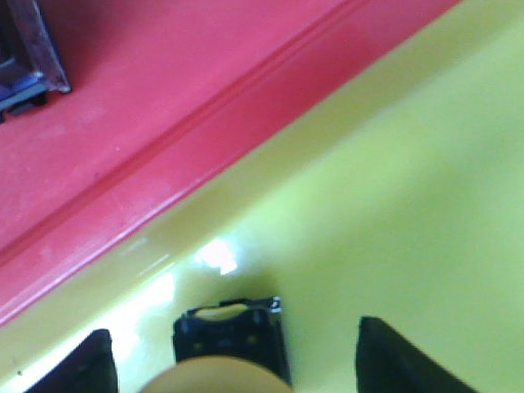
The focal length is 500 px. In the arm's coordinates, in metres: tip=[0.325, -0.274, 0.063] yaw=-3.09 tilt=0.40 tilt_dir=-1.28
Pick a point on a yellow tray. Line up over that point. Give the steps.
Yellow tray: pixel (403, 206)
Going straight down, the gripper lands at: (243, 362)
Offset right in the picture: about 0.047 m
Offset up in the picture: about 0.038 m
Picture right, in the arm's axes = (cos(yaw), sin(yaw)) = (cos(-3.09), sin(-3.09)) = (-0.999, -0.052)
Picture up, in the arm's axes = (-sin(yaw), cos(yaw)) = (0.052, -0.999)
Move = offset right * picture right + offset up * picture up = 0.047 * (-0.999, -0.052) + 0.038 * (0.052, -0.999) = (-0.045, -0.040) m
New position = tip + move = (0.325, -0.274) + (-0.045, -0.040) = (0.280, -0.314) m
Length of the move = sqrt((-0.045)^2 + (-0.040)^2) = 0.060 m
Lined up to begin with (within 0.02 m)? 0.060 >= 0.02, so no
